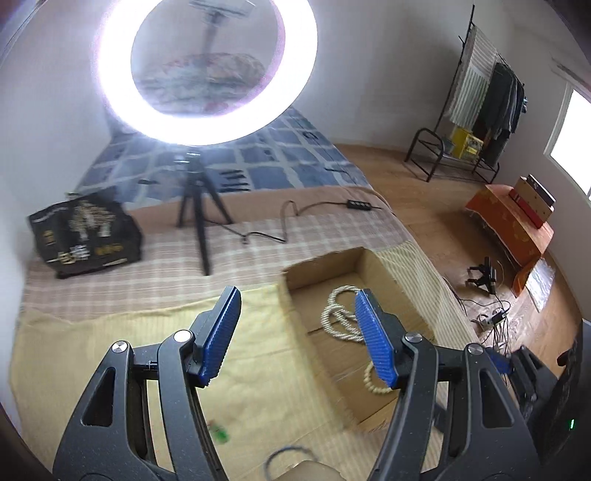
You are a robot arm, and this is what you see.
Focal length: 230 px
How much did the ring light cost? The photo can't tell us what the ring light cost.
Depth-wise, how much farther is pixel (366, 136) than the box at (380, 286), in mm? 1430 millimeters more distance.
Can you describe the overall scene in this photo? A robot gripper with black arms and blue tips reaches over a cloth-covered surface in a bright room. A glowing ring light on a tripod stands at the back, with a patterned blue fabric behind it. On the right, a rack with hanging clothes stands on a wooden floor near a window.
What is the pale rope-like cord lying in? An open cardboard box
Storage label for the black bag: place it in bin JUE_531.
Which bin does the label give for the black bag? The label gives bin JUE_531.
